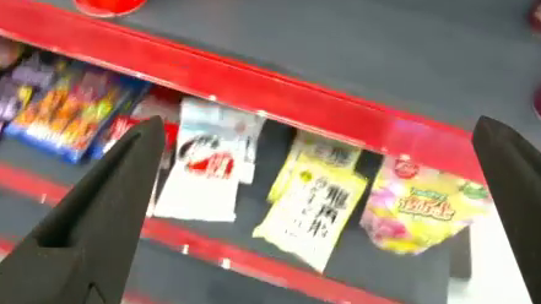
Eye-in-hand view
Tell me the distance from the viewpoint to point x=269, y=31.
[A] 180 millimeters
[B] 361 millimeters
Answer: [B] 361 millimeters
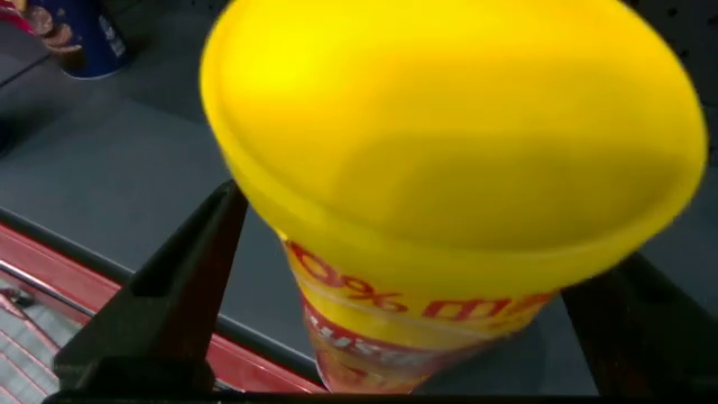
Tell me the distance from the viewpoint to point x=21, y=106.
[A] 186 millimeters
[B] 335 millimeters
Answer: [B] 335 millimeters
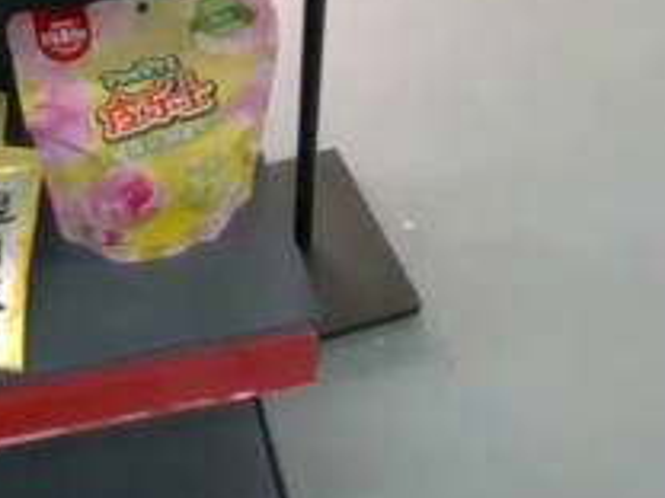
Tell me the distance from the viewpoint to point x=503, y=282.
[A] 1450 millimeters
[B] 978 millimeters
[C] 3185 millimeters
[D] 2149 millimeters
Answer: [A] 1450 millimeters
